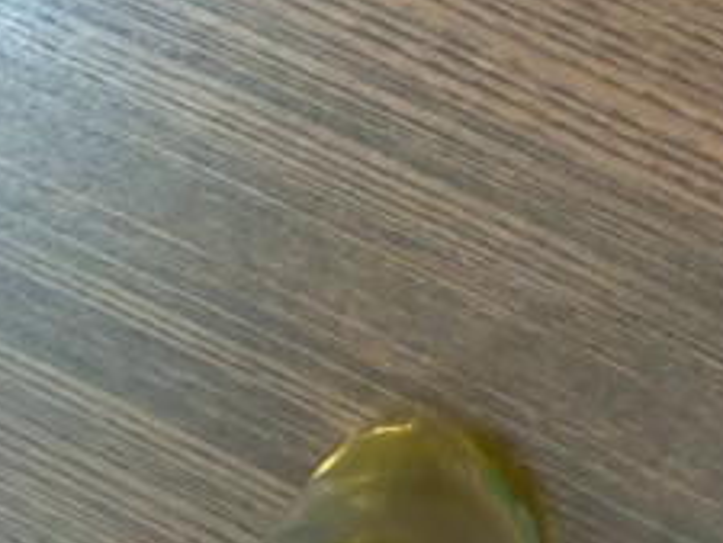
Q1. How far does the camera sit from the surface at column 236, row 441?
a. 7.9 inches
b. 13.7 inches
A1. a

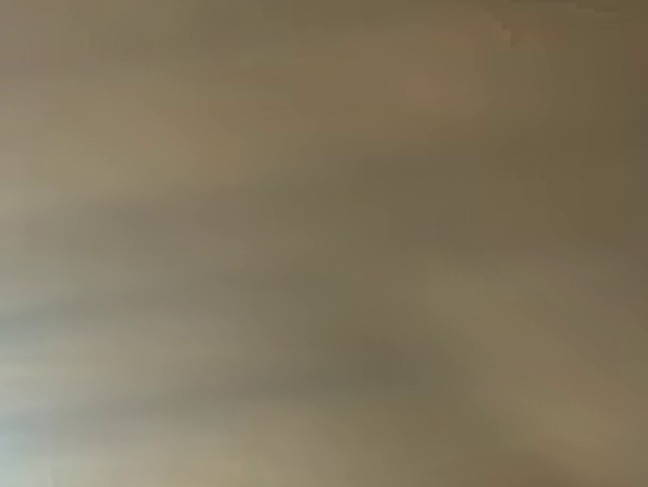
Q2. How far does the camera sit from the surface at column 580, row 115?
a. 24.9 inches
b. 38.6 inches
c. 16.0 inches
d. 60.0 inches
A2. c

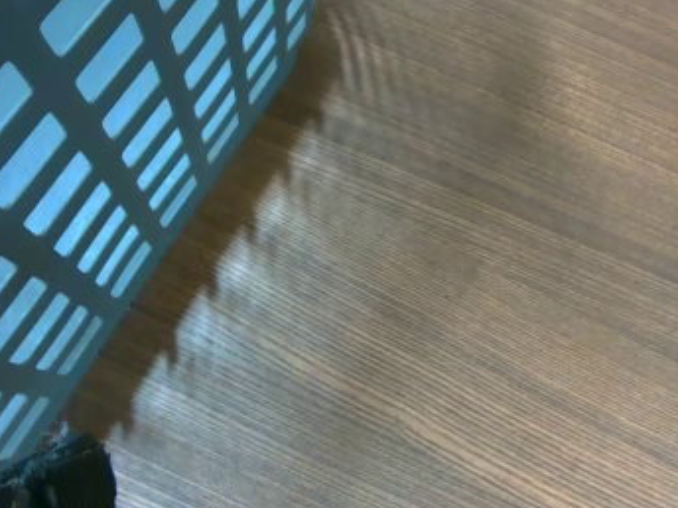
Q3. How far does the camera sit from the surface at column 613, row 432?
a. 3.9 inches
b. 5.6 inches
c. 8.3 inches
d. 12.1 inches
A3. d

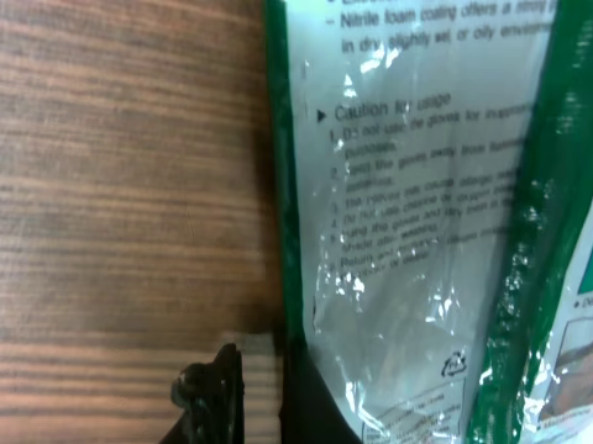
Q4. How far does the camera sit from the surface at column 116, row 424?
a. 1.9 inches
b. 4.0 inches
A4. b

